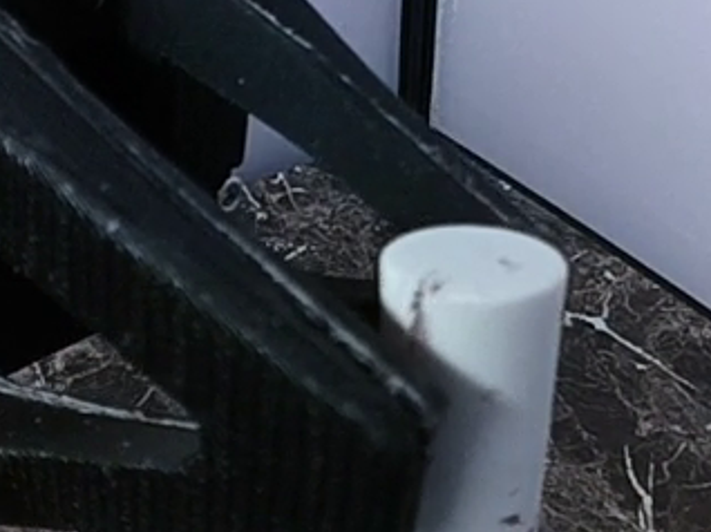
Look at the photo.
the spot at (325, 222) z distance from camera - 727 mm
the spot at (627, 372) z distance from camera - 566 mm
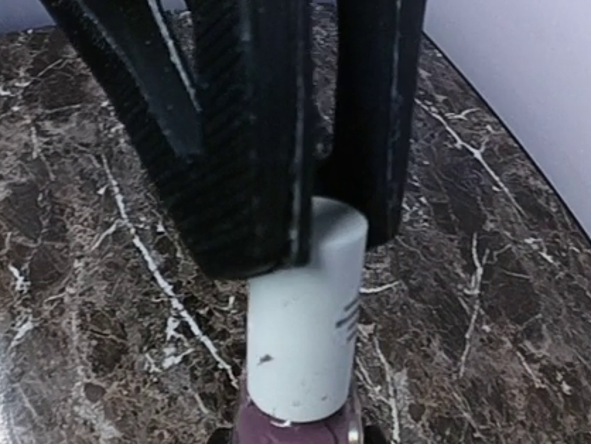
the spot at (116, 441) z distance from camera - 314 mm
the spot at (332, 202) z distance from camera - 66 mm
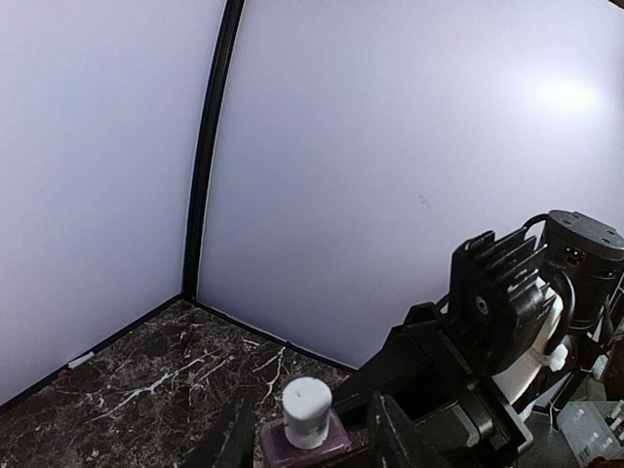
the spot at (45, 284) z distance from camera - 447 mm
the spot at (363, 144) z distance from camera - 642 mm
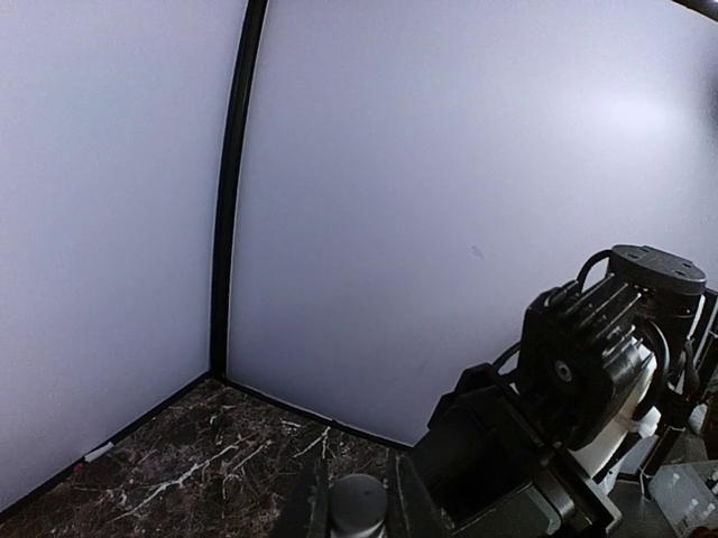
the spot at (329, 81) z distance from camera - 657 mm
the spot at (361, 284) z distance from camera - 721 mm
